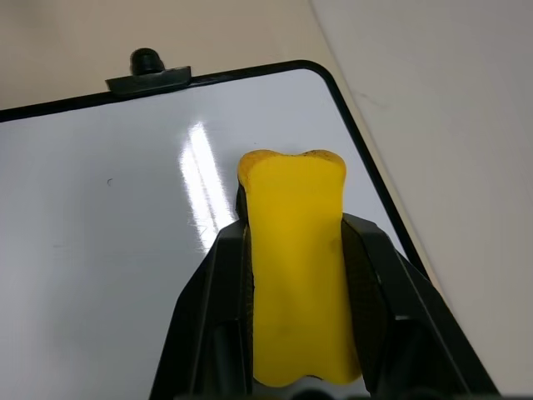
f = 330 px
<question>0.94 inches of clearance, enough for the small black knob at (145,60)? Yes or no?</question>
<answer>Yes.</answer>
